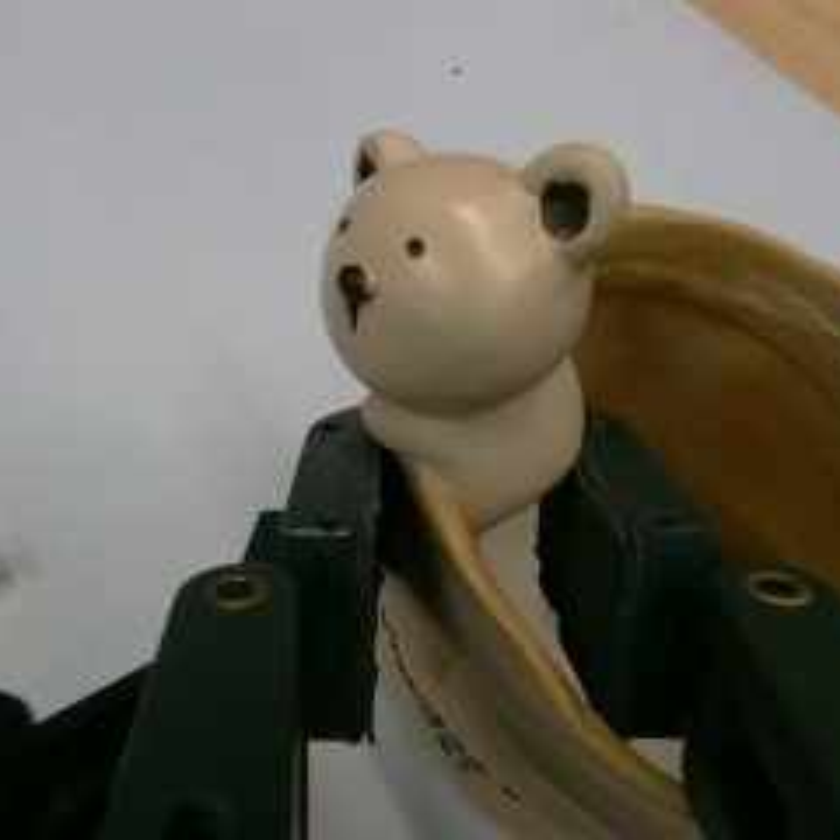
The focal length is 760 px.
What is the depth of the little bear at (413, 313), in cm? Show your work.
True span ~ 2.5 cm
Opposite edges: (325, 296), (572, 345)
Span in the image = sqrt((572 - 325)**2 + (345 - 296)**2) = 252 px
Depth = focal length * true span / span in the image = 760 * 2.5 / 252 = 7.5 cm
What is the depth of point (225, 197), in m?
0.212
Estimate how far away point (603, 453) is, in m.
0.089
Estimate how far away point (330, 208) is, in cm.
21.1
